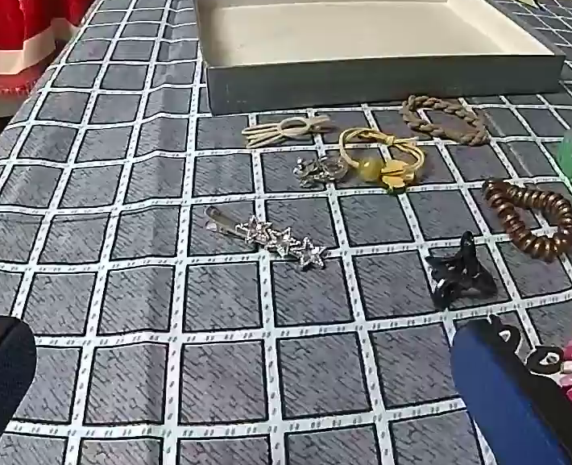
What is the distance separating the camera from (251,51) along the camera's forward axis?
381 millimetres

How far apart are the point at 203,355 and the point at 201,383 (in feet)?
0.043

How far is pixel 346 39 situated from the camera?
1.331ft

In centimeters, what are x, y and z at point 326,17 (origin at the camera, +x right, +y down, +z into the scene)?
(4.2, -20.4, 44.3)

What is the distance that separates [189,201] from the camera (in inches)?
10.33

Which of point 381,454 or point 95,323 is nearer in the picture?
point 381,454

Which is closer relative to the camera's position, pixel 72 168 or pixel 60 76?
pixel 72 168

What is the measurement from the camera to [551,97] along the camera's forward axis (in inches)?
14.11

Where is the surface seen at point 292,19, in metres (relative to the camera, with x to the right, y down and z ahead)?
(0.009, -0.198, 0.435)

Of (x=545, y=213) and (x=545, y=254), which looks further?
(x=545, y=213)

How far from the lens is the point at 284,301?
8.58 inches

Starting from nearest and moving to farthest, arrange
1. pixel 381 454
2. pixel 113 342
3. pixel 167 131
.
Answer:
pixel 381 454 < pixel 113 342 < pixel 167 131

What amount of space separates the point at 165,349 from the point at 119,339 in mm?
21

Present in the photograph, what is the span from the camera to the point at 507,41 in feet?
1.353

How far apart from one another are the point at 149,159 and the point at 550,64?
31.5 cm

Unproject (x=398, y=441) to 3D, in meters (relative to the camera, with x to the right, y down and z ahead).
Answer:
(0.043, 0.078, 0.172)

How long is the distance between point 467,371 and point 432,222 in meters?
0.161

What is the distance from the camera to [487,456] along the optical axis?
0.166 m

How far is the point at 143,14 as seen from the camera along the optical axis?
450 mm

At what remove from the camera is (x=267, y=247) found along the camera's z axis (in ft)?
0.786

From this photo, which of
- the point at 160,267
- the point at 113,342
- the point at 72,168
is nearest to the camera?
the point at 113,342

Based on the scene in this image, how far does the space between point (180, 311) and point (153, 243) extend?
0.144ft
